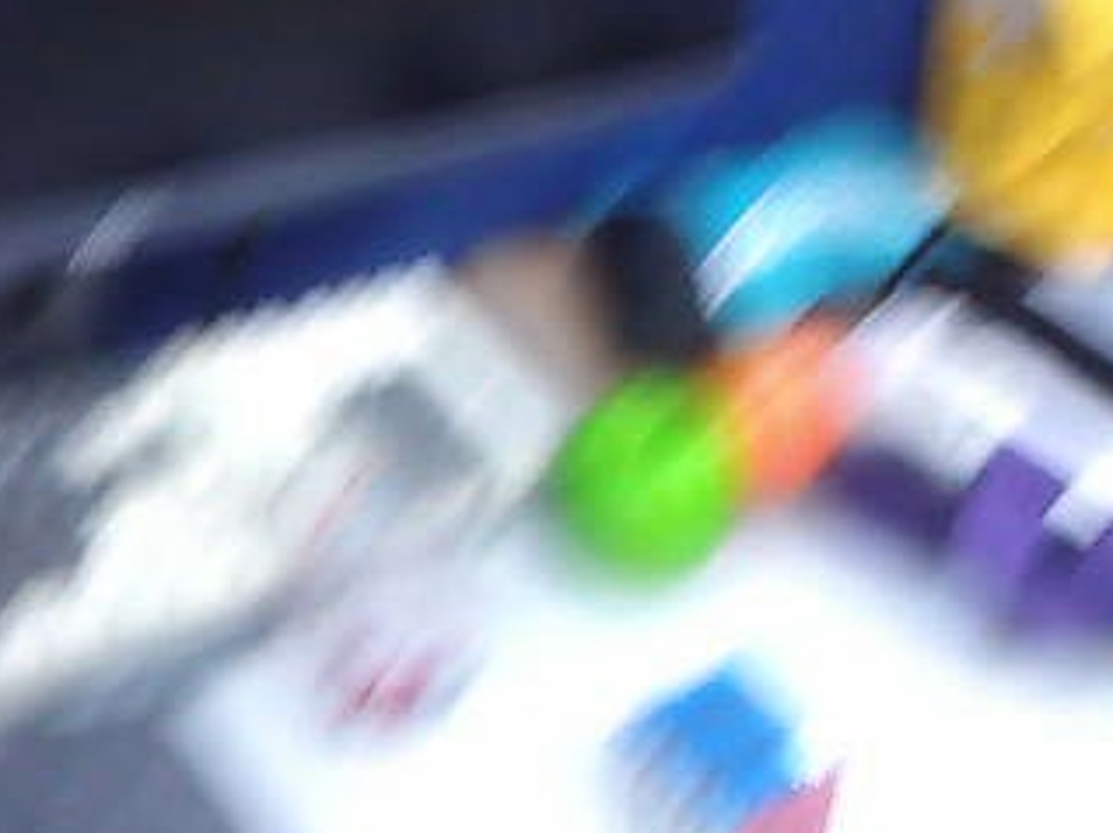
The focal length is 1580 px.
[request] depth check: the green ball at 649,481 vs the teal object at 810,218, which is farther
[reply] teal object
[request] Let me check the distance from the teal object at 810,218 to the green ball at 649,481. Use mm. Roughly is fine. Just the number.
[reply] 240
